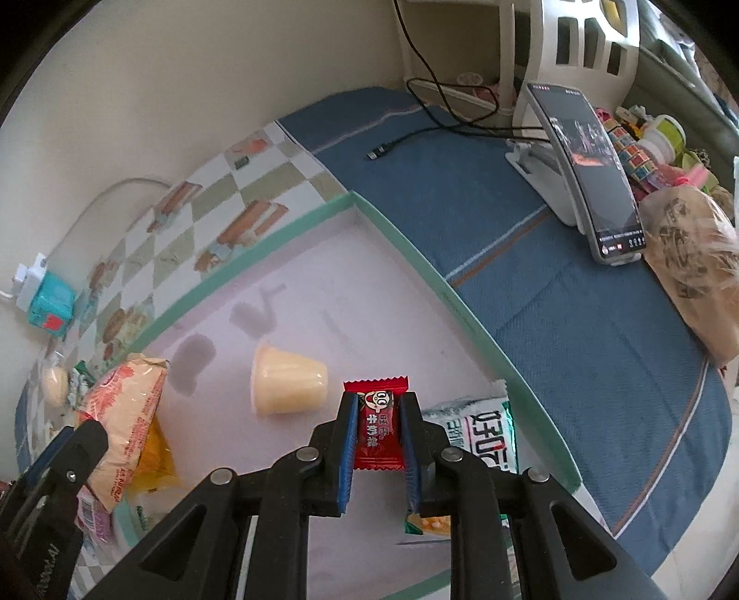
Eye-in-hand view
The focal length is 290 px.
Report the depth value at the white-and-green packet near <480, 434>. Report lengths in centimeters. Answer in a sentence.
The white-and-green packet near <480, 434> is at a depth of 11.5 cm.
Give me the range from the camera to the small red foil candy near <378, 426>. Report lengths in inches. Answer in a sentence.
The estimated depth of the small red foil candy near <378, 426> from the camera is 4.3 in.
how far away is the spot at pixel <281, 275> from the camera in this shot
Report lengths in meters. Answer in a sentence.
The spot at pixel <281, 275> has a depth from the camera of 0.203 m.
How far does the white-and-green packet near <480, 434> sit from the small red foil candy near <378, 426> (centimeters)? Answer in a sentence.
The white-and-green packet near <480, 434> lies at a distance from the small red foil candy near <378, 426> of about 4.7 cm.
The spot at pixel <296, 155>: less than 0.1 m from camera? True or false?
false
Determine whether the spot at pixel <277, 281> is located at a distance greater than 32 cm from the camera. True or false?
false
